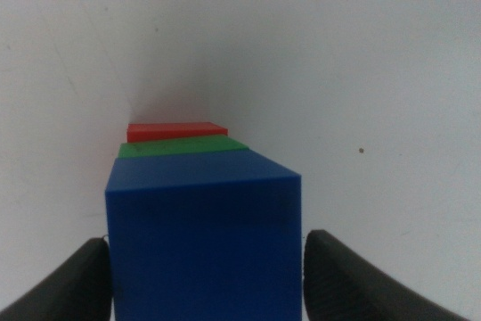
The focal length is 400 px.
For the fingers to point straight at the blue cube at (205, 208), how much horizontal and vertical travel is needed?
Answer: 0.001 meters to the left; 0.019 meters up
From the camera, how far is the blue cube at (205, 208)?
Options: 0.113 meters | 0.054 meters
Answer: 0.113 meters
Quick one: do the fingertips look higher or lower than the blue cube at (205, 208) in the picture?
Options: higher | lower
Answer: lower
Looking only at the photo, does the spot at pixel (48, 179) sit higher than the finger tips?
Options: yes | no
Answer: yes
